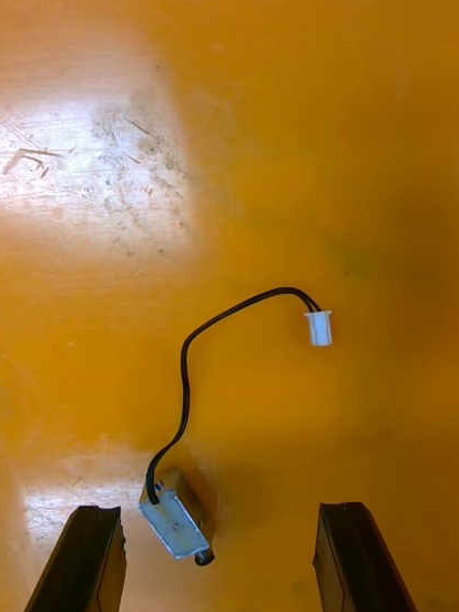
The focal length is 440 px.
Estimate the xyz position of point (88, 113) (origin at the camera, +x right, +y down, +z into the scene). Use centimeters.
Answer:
(-3.2, -4.3, 9.8)

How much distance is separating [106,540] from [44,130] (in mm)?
91

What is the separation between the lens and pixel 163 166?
3.95 inches

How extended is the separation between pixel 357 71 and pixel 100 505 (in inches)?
5.07

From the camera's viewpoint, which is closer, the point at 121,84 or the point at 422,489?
the point at 121,84

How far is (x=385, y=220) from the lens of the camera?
103mm

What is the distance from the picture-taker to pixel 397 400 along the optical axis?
0.115 m

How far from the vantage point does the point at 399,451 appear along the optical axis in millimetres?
118

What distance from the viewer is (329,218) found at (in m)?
0.103

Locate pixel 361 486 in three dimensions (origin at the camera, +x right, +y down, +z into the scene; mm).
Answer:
(37, 51, 121)

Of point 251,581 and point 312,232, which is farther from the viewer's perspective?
point 251,581

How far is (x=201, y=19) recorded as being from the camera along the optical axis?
9.3 cm

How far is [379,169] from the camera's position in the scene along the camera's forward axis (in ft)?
0.330

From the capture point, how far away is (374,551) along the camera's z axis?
0.274 feet

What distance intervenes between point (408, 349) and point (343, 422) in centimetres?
2.6
